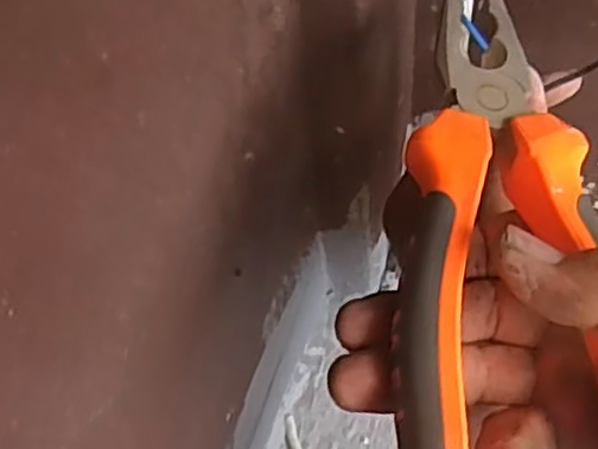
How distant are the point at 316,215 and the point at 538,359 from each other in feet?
0.61

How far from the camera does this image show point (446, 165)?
24.4 cm

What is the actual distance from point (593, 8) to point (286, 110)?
145 mm

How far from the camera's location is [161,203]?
0.804 feet

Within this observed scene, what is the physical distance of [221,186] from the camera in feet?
0.95

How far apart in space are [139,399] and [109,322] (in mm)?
48

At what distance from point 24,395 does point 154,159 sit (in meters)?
0.08

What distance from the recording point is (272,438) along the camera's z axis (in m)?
0.45

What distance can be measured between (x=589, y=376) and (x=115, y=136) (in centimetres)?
15.9

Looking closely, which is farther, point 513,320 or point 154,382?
point 154,382

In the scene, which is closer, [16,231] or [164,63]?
[16,231]

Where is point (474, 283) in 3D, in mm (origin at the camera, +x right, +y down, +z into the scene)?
(57, 19, 249)

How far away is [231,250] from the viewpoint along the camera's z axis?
12.47 inches

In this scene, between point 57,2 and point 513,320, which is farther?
point 513,320

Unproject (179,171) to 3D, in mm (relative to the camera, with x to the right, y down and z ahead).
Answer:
(-39, -18, 252)

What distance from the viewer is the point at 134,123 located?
0.22 meters

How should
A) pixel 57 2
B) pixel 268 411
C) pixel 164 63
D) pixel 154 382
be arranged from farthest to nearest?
pixel 268 411
pixel 154 382
pixel 164 63
pixel 57 2

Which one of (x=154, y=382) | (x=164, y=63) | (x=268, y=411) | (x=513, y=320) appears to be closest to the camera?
(x=164, y=63)

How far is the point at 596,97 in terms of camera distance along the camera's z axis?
0.37 m

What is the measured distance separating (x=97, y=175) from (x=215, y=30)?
0.236ft

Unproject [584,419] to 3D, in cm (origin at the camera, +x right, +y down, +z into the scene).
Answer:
(8.8, 6.1, 23.6)

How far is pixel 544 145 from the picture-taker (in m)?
0.25

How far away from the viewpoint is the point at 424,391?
209 mm
